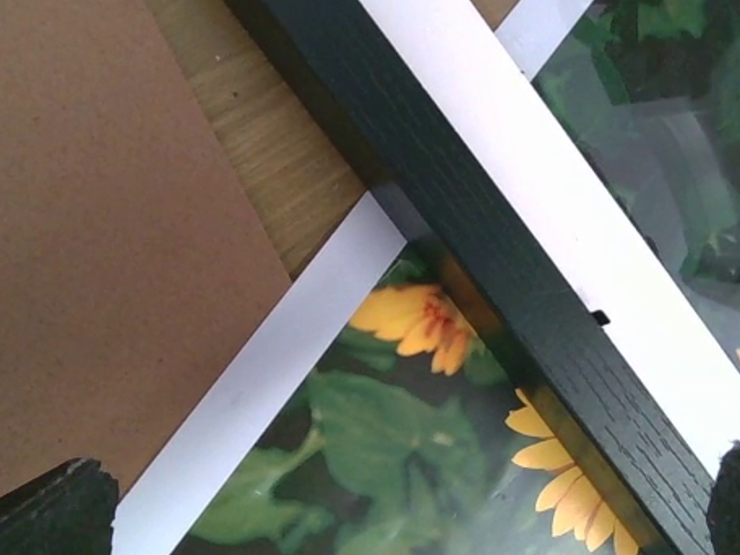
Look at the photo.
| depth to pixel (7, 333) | 146 mm. |
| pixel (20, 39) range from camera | 150 mm. |
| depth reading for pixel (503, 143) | 148 mm. |
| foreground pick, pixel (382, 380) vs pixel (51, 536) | Pixel (51, 536). |
